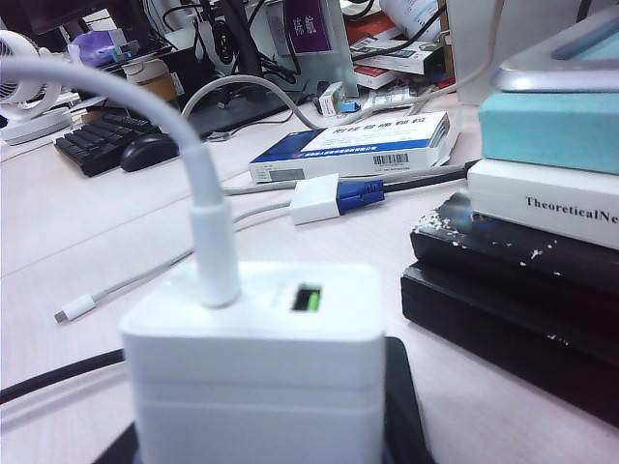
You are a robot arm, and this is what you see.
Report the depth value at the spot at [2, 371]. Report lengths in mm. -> 280
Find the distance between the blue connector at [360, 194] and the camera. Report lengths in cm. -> 34.8
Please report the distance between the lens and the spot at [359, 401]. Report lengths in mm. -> 66
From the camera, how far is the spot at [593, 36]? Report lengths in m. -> 0.217
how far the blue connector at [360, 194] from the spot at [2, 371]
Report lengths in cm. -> 27.1
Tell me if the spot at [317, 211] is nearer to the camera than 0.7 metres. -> yes
